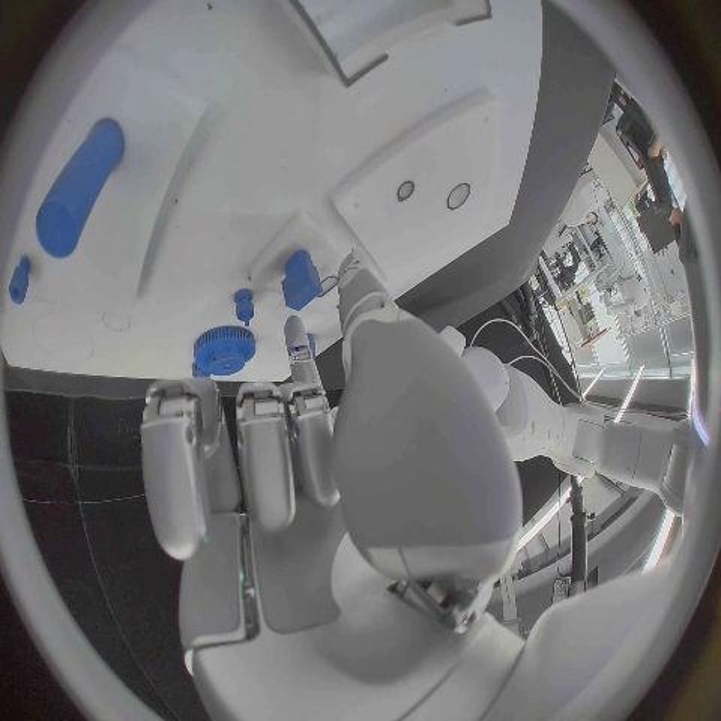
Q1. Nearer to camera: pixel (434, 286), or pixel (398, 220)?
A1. Pixel (398, 220)

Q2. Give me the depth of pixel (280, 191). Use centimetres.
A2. 9.0 cm

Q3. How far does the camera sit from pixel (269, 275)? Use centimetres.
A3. 12.8 cm

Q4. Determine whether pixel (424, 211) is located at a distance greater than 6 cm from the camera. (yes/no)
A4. Yes

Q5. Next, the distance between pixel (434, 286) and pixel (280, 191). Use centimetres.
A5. 23.8 cm

